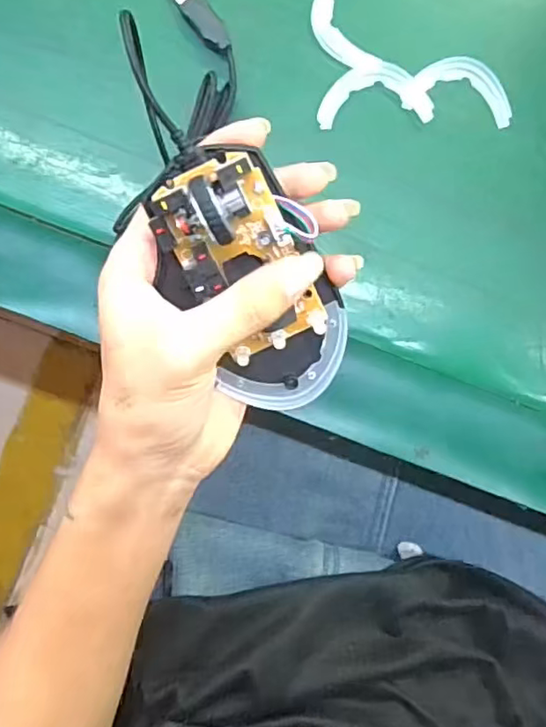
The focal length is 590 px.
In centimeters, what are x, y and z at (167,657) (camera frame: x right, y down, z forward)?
(-5.8, 16.2, 34.1)

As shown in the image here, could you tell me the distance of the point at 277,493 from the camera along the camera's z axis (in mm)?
390

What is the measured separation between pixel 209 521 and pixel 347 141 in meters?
0.238

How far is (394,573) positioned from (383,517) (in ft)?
0.203

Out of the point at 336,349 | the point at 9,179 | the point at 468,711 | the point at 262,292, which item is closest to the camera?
the point at 262,292

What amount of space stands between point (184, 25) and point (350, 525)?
319 millimetres

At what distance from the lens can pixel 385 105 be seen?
32.0cm

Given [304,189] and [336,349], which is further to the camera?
[336,349]

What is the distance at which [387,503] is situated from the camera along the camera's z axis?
408mm

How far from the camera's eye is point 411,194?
0.322m

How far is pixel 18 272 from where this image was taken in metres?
0.312

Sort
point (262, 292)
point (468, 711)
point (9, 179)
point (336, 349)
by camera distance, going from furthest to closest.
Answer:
point (468, 711), point (9, 179), point (336, 349), point (262, 292)

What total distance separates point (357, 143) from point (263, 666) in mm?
285

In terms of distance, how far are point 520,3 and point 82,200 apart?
0.276 meters

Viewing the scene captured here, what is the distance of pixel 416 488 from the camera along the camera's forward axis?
0.416m

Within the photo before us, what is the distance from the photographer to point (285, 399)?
26.6 cm

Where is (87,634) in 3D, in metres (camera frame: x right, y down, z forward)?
(-0.082, 0.120, 0.273)

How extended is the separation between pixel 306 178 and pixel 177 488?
144 mm

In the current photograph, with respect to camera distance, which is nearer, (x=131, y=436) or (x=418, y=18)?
(x=131, y=436)

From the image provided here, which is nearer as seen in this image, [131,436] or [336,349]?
[131,436]

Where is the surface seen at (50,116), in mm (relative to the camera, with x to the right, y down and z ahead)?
(-121, -136, 313)

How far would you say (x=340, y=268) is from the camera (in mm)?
238

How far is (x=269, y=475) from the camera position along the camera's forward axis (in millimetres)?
394
